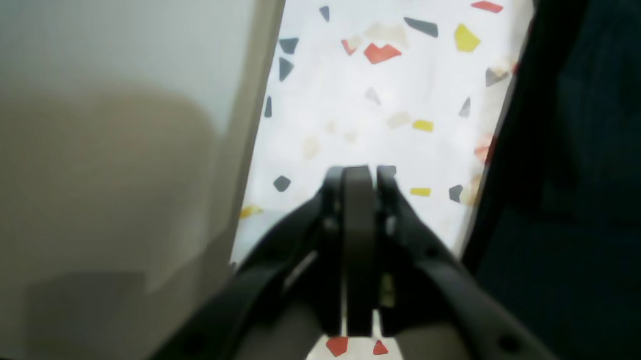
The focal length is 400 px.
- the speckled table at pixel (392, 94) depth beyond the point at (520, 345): 0.126 meters
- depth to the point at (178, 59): 0.191 meters
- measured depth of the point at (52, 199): 0.187 meters
